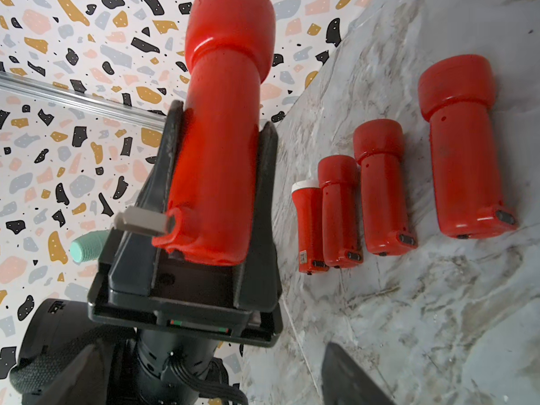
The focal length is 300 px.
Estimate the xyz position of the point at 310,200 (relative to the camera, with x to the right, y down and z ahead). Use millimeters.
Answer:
(50, -4, 427)

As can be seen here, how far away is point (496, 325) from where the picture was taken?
0.748 ft

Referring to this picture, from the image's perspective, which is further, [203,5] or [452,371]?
[452,371]

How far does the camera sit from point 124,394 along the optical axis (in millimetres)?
207

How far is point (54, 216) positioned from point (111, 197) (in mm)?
140

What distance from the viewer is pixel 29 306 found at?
585 mm

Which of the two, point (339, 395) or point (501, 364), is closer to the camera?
point (339, 395)

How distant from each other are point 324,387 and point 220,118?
0.309ft

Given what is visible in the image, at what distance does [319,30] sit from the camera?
0.542m

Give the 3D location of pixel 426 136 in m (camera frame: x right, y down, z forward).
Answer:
(0.141, -0.059, 0.312)

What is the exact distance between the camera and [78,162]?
2.268ft

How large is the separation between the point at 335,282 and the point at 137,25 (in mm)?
542

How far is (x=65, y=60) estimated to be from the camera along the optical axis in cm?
60.7

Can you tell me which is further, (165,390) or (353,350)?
(353,350)

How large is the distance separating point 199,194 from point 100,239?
0.455 metres

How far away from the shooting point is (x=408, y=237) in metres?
0.290

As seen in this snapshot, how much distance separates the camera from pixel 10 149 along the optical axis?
63.7 centimetres

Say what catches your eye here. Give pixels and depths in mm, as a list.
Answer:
- red flashlight (221, 117): 120 mm
